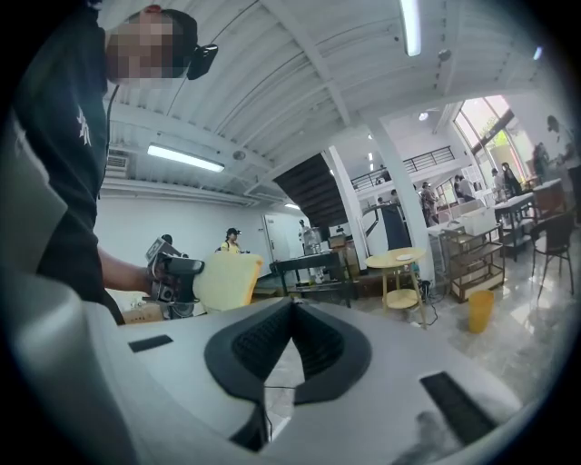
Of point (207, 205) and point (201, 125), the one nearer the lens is point (201, 125).
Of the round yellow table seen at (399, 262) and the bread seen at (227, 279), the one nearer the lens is the bread.
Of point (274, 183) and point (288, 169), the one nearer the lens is point (288, 169).
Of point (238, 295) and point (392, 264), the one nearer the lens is point (238, 295).
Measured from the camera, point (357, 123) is 1.75 m away.
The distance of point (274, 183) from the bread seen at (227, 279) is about 3.38 m.
